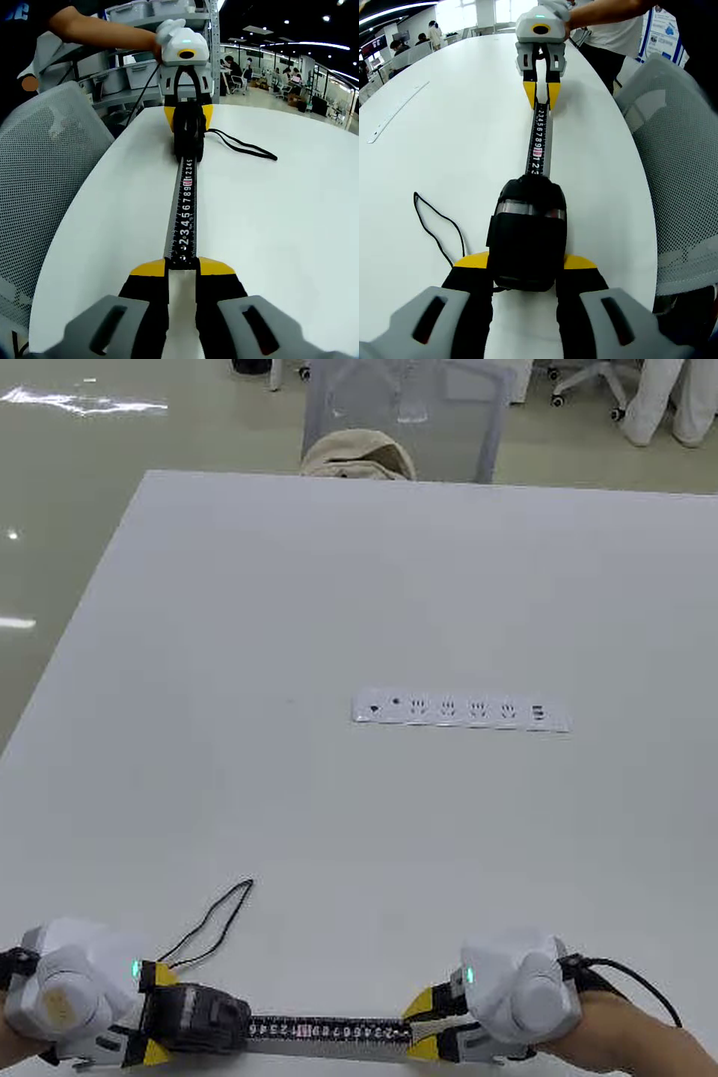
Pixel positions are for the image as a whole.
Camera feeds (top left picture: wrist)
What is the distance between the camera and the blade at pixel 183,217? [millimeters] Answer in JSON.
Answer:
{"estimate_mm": 157}
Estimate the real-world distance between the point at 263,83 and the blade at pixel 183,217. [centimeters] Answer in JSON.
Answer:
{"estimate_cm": 634.8}
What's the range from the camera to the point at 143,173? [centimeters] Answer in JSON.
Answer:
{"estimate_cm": 24.2}
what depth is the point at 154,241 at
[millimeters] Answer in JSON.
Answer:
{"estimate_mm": 156}
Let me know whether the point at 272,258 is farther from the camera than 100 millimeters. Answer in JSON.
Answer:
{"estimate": true}
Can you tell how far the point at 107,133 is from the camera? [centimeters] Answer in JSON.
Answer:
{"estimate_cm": 34.2}
